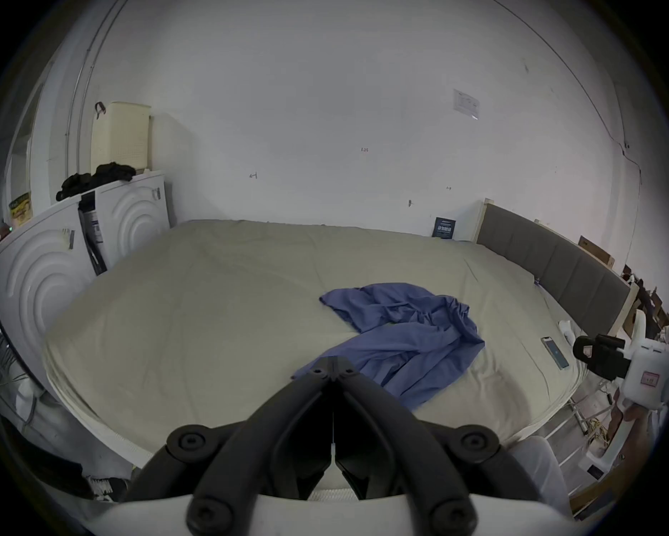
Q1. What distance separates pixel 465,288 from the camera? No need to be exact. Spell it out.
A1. twenty-five inches

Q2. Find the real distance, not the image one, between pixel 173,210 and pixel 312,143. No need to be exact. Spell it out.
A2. forty-one inches

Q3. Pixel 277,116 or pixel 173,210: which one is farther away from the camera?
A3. pixel 173,210

